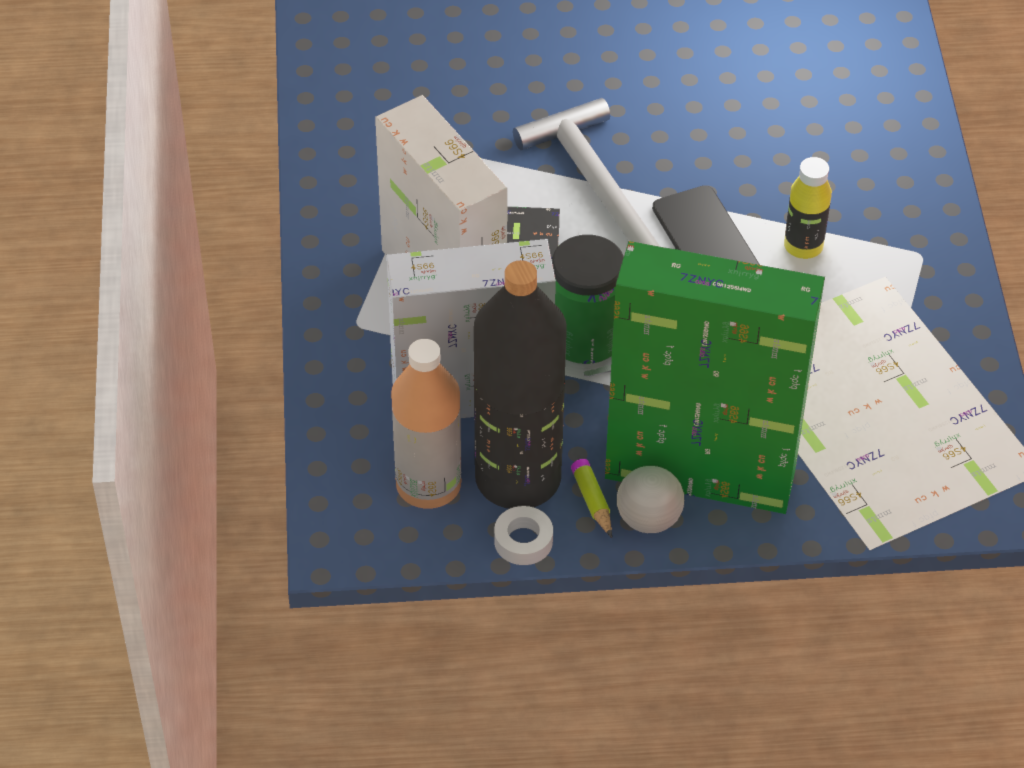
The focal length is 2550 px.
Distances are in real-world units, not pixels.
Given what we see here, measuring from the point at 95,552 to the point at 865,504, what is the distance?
1417 mm

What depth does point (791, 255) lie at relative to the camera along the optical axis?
2778 millimetres

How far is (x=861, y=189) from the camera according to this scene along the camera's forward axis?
2.84 metres

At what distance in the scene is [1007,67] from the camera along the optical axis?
4.24 m

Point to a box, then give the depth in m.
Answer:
(434, 185), 2.563 m

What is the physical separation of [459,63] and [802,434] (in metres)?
0.65

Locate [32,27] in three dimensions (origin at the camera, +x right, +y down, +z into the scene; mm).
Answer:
(-806, -599, 4288)

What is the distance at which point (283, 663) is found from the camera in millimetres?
3503

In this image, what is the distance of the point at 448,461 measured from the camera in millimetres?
2514

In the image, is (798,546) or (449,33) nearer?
(798,546)

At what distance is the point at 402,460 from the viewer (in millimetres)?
2517

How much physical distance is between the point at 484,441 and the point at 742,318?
30.7cm

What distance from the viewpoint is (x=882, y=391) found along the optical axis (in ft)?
8.73

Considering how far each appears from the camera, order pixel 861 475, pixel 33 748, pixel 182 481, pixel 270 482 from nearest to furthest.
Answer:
pixel 861 475
pixel 182 481
pixel 33 748
pixel 270 482

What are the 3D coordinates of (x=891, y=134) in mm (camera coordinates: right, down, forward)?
(430, -283, 2894)

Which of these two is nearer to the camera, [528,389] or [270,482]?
[528,389]

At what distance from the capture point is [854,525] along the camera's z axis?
255.2 cm

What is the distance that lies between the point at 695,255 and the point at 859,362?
1.240ft
